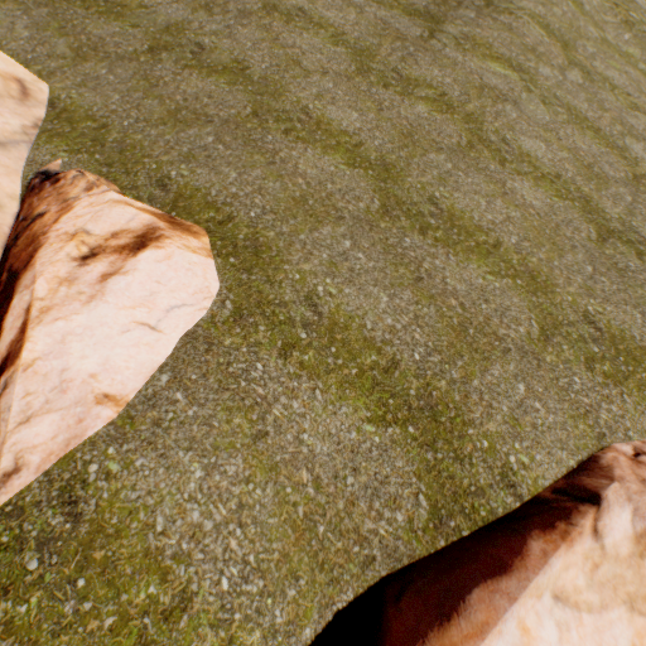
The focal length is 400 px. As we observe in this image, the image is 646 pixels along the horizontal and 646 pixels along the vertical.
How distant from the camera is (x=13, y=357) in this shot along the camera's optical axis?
3.97 m

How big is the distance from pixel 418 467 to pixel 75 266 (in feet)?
13.9

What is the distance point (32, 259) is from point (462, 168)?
6.83m

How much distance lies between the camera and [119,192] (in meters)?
5.88

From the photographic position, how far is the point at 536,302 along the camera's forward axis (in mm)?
5917

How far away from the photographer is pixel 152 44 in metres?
8.36

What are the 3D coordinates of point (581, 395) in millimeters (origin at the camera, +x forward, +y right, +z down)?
(5235, 3454, 966)

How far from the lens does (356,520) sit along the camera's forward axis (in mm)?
3979

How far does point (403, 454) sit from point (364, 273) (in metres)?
2.47

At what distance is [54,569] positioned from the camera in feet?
10.5

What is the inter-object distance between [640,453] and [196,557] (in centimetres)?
506

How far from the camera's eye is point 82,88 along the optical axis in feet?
24.2

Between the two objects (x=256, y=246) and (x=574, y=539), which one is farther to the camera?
(x=256, y=246)

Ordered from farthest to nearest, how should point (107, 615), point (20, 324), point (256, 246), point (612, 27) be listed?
point (612, 27), point (256, 246), point (20, 324), point (107, 615)

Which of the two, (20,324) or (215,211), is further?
(215,211)

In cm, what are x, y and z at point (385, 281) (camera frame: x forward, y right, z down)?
(555, 88, -57)

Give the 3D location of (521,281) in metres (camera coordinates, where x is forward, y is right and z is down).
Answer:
(6.06, 3.07, -0.63)

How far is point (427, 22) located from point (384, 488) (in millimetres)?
11945

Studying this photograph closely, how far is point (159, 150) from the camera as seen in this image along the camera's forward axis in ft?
21.2

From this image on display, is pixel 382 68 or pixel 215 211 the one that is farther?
pixel 382 68

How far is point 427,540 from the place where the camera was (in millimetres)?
3976

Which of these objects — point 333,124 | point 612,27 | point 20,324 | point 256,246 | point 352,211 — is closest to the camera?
point 20,324

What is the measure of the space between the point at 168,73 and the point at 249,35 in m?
2.31
